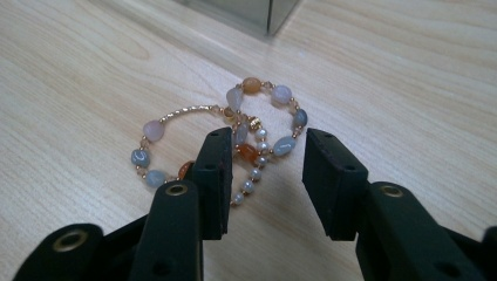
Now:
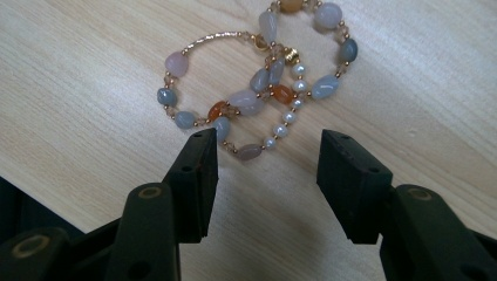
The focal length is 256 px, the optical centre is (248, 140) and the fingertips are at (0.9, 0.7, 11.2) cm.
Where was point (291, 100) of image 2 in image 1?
[256, 157]
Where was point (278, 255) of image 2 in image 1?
out of view
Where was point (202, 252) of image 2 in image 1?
out of view
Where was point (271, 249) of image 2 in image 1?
out of view
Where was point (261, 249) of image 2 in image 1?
out of view
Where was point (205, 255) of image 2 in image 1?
out of view
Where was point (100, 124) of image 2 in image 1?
[63, 188]
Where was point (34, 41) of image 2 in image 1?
[22, 114]
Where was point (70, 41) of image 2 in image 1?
[57, 114]
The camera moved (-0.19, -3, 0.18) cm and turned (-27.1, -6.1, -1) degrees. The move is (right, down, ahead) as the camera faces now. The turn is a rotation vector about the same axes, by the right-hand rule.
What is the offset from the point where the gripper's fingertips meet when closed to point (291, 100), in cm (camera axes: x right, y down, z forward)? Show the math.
Same point in image 1: (256, 157)
Lens distortion: small
Corrected for the turn = (256, 157) rotated by (27.1, 6.1, 1) degrees = (287, 30)
Disparity in y = 30 − 100 = -70 px
Pixels from centre = 30 − 140 = -110 px
Depth = (focal length × move down − pixels from centre × move ahead) ÷ disparity = (256 × (-3) − (-110) × 0.18) ÷ (-70) = (-768 − (-19.8)) ÷ (-70) = -748.2 ÷ (-70) = 10.7 cm
Right of the camera = (x − centre x) × depth ÷ focal length = (291 − 248) × 10.7 ÷ 256 = 1.8 cm
Down from the camera = (y − centre y) × depth ÷ focal length = (100 − 140) × 10.7 ÷ 256 = -1.7 cm
Offset = (right, down, depth) − fingertips = (1.8, -1.7, 10.7) − (0.9, 0.7, 11.2) = (0.9, -2.4, -0.5) cm
Would closing now pinch that exact spot? no
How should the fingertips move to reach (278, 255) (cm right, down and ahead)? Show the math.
Same point in image 1: out of view, so can't triangulate
Depth by eye ≈ 12.2 cm
Right of the camera = (x − centre x) × depth ÷ focal length = (278 − 248) × 12.2 ÷ 256 = 1.4 cm
Down from the camera = (y − centre y) × depth ÷ focal length = (255 − 140) × 12.2 ÷ 256 = 5.5 cm
Offset = (right, down, depth) − fingertips = (1.4, 5.5, 12.2) − (0.9, 0.7, 11.2) = (0.5, 4.8, 1.0) cm
Would closing now pinch that exact spot? no
